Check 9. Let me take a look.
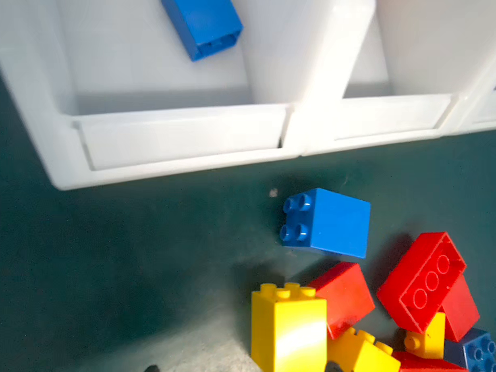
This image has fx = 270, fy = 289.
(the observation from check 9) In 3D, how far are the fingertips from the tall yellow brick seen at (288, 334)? 5.3 cm
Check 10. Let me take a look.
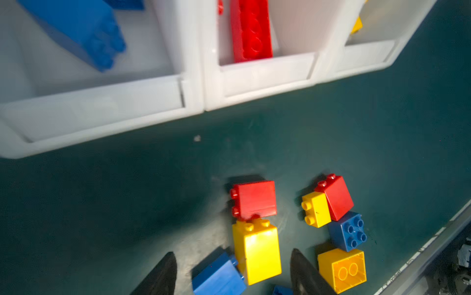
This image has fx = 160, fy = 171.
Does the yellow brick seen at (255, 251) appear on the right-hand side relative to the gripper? yep
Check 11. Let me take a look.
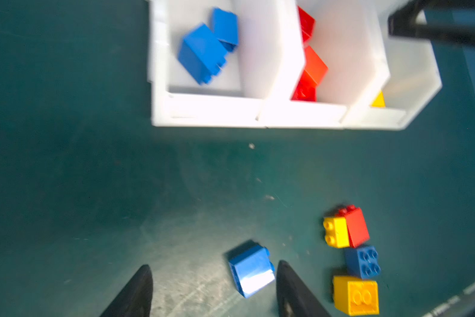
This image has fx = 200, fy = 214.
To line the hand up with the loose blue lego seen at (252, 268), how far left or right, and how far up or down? right by 4.0 cm / down by 10.2 cm
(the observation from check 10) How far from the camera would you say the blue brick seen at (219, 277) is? 14.3 cm
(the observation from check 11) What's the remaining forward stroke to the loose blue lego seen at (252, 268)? 6.7 cm
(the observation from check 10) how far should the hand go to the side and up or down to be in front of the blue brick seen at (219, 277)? left by 1.1 cm / down by 6.4 cm
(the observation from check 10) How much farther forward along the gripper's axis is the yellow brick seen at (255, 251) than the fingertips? 2.9 cm
